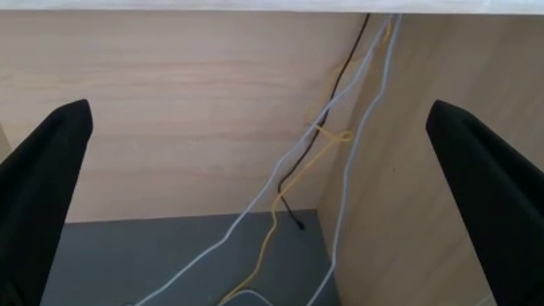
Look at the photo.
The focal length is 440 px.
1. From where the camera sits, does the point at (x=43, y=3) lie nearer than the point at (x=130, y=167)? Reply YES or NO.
YES
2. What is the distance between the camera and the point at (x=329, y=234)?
110.1 cm
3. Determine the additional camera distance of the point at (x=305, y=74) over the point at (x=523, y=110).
30.6 cm
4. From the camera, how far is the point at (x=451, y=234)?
65.5 cm
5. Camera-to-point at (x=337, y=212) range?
104.6 cm
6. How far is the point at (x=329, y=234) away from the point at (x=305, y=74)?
44.8 cm
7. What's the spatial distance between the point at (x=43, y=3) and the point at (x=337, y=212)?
92.9 cm
